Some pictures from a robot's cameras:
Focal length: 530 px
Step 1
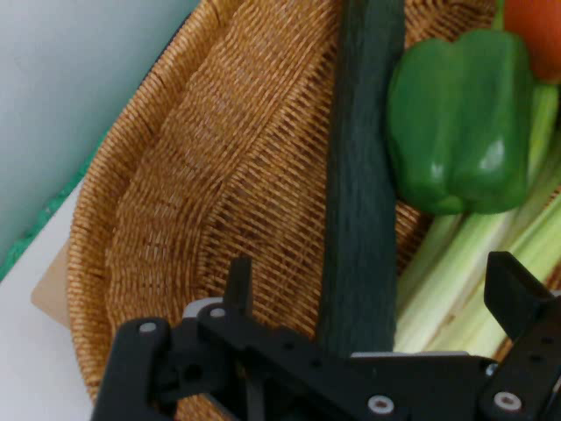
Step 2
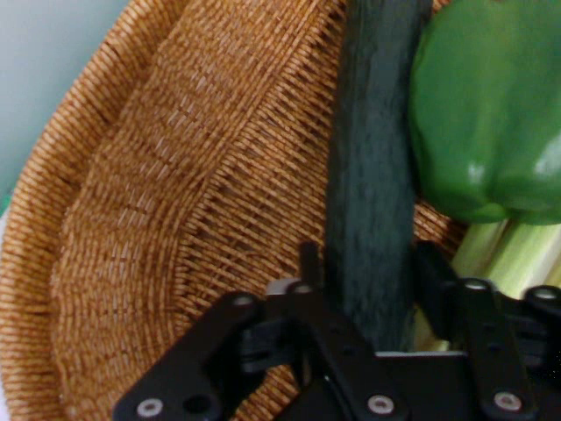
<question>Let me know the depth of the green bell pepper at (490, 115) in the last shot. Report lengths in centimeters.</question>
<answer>Roughly 18.3 cm</answer>
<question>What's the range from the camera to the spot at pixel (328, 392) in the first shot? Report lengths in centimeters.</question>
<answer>Roughly 9.8 cm</answer>
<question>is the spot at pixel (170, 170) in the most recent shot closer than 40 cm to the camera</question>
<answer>Yes</answer>
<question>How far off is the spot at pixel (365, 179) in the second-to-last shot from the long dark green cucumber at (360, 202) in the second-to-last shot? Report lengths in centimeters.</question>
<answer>Roughly 1.3 cm</answer>
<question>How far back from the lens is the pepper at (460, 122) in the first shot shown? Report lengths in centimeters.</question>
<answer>Roughly 24.1 cm</answer>
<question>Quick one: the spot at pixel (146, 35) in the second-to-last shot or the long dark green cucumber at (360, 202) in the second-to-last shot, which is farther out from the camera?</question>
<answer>The spot at pixel (146, 35) in the second-to-last shot</answer>
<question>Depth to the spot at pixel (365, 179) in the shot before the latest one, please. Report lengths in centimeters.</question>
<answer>Roughly 26.0 cm</answer>
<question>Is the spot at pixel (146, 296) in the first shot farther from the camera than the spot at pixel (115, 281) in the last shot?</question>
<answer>Yes</answer>
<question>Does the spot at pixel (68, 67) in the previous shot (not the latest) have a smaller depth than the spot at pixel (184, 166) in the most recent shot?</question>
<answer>No</answer>
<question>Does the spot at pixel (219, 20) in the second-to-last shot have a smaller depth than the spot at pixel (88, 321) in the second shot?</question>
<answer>No</answer>
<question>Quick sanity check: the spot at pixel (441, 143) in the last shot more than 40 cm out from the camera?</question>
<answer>No</answer>
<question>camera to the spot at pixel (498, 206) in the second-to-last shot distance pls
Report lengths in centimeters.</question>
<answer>Roughly 25.8 cm</answer>
